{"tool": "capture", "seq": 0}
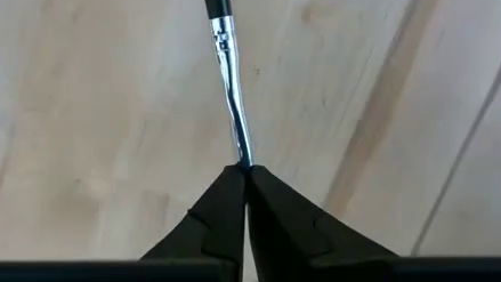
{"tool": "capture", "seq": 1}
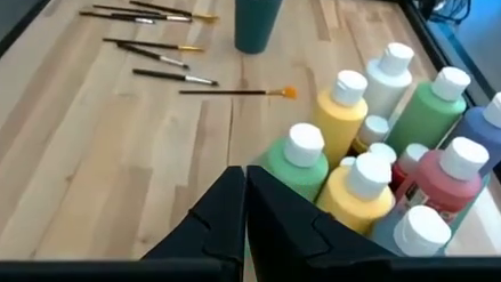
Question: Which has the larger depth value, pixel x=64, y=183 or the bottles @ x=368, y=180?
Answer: Pixel x=64, y=183

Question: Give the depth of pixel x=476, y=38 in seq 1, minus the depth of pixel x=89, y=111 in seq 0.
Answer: 253.2 cm

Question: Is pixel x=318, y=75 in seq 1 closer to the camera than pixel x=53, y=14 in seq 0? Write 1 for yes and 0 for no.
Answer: 0

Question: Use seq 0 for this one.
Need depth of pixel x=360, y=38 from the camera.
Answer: 14.4 cm

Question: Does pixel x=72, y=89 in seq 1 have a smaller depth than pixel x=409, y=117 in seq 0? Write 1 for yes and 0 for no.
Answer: 0

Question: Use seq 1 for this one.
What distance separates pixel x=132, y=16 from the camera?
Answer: 65.4 cm

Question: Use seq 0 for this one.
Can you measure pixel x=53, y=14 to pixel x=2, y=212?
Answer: 8.6 cm

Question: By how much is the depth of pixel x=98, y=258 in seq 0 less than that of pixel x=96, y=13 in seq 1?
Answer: 48.9 cm

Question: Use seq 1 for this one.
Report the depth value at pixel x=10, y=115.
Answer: 45.4 cm

